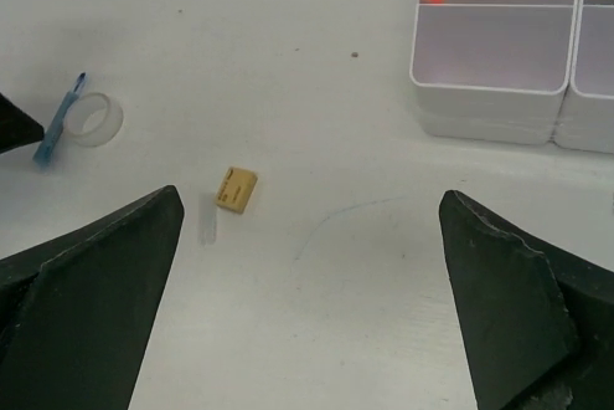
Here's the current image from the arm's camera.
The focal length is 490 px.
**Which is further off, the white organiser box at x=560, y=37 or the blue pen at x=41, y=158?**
The blue pen is further.

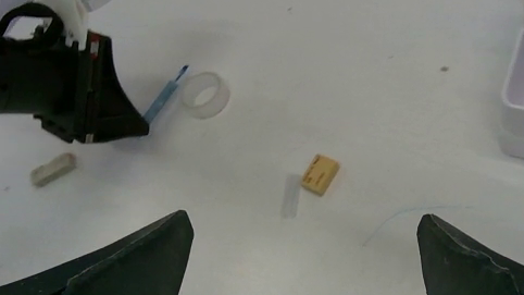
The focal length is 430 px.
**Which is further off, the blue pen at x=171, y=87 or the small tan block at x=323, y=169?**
The blue pen is further.

